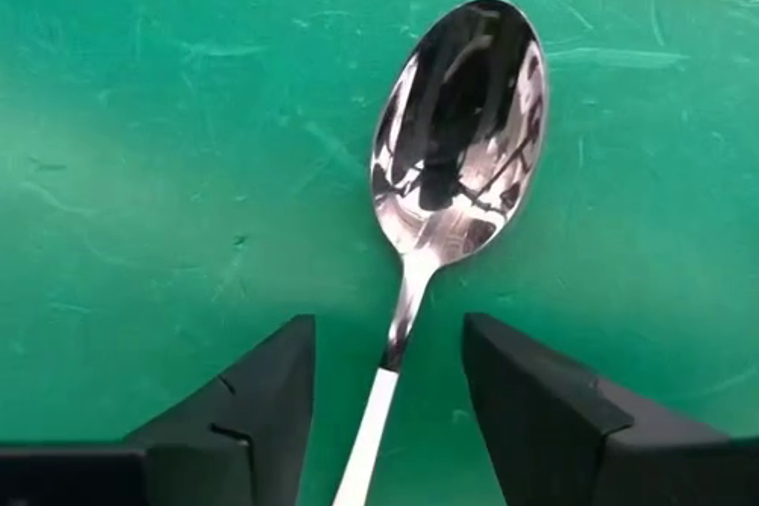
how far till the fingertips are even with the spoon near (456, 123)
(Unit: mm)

15

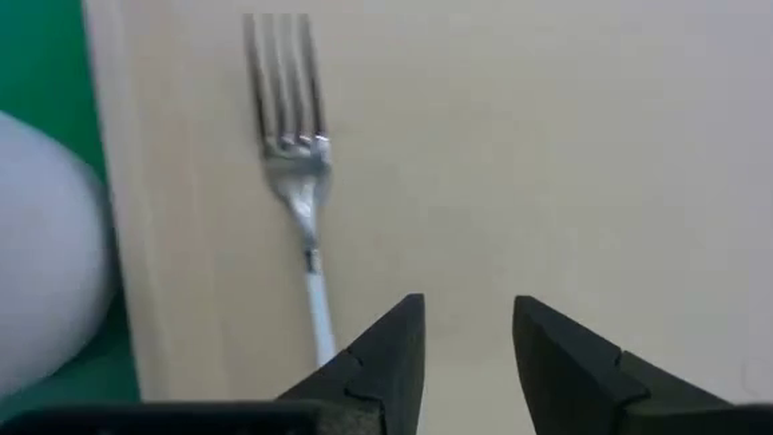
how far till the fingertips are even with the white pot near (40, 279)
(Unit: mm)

28

